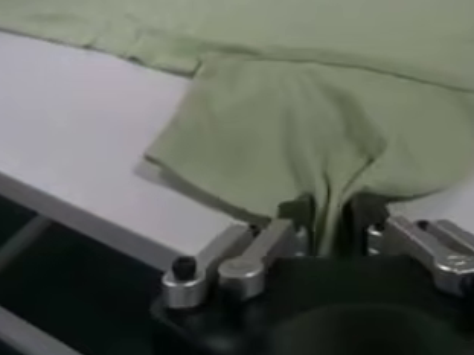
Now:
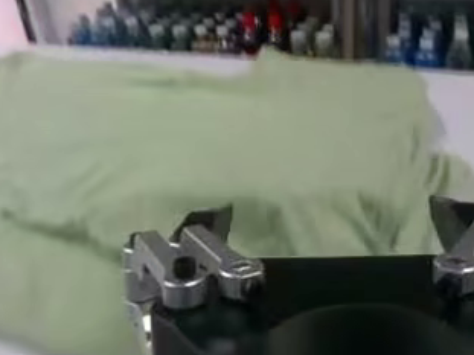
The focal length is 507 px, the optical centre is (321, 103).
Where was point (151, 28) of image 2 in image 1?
out of view
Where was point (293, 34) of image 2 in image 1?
out of view
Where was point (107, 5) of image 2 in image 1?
out of view
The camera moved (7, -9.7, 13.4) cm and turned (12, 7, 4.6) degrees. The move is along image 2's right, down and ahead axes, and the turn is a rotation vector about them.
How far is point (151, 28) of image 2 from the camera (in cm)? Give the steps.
In image 1: out of view, so can't triangulate
Estimated depth ~ 145.3 cm
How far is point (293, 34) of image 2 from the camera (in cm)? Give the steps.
In image 1: out of view, so can't triangulate
Estimated depth ~ 133.9 cm
